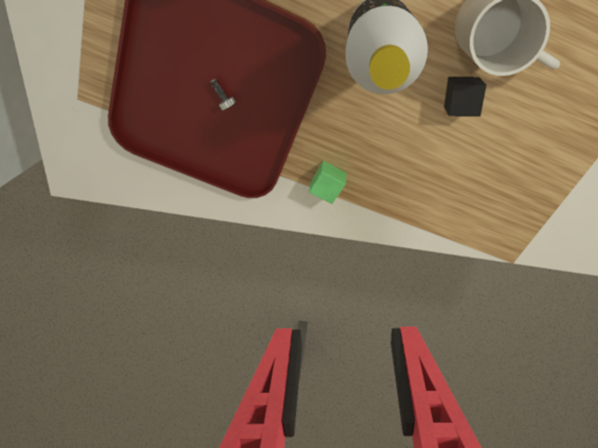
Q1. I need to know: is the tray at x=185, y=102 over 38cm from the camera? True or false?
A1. True

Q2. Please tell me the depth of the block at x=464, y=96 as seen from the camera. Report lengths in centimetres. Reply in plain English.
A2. Looking through the camera, the block at x=464, y=96 is about 46.7cm away.

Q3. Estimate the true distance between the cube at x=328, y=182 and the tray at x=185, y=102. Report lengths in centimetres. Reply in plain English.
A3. From the cube at x=328, y=182 to the tray at x=185, y=102 it is 20.0cm.

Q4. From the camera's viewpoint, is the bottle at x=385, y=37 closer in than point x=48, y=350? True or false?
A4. True

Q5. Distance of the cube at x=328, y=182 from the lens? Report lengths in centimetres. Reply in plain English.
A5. Along the camera's viewing axis, the cube at x=328, y=182 is 54.5cm out.

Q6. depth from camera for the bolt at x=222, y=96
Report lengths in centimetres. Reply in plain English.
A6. Measured from the camera, the bolt at x=222, y=96 is 52.4cm away.

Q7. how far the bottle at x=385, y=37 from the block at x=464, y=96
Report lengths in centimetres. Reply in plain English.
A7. In the real scene, the bottle at x=385, y=37 and the block at x=464, y=96 are separated by 17.6cm, point to point.

